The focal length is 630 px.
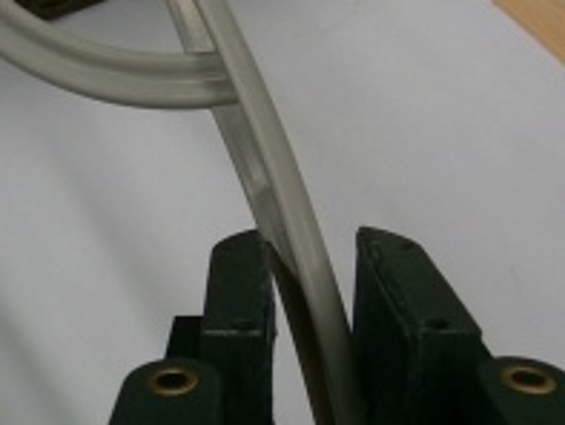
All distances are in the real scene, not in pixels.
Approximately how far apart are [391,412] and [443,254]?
0.26 metres

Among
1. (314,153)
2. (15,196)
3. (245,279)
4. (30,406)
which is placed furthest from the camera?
(314,153)

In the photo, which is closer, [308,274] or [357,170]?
[308,274]

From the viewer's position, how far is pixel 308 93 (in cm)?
36.7

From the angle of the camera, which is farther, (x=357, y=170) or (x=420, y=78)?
(x=420, y=78)

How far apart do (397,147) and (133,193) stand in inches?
5.97

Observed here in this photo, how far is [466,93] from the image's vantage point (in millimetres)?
398

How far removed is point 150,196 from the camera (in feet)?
1.00

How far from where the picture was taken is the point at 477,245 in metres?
0.34

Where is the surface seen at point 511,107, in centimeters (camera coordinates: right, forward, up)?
(14.4, 40.2, 6.5)

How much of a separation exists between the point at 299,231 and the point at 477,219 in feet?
0.89

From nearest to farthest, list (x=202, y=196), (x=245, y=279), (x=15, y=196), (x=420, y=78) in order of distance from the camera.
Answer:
(x=245, y=279)
(x=15, y=196)
(x=202, y=196)
(x=420, y=78)

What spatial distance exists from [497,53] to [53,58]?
1.260 ft

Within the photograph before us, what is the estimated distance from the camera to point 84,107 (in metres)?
0.33

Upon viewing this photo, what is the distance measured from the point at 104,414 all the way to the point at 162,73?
0.621ft

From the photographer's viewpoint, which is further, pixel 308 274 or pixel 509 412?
pixel 308 274

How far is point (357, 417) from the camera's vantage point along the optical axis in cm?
9.2

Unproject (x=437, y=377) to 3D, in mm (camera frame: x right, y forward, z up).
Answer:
(19, 76, -20)

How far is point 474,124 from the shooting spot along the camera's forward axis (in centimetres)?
38.5

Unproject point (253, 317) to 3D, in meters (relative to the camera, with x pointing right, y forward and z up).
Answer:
(-0.004, 0.078, -0.013)

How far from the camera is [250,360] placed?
0.07 metres

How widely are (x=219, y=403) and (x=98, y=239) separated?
9.27 inches

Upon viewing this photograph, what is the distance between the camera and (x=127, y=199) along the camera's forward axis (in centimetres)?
30.2
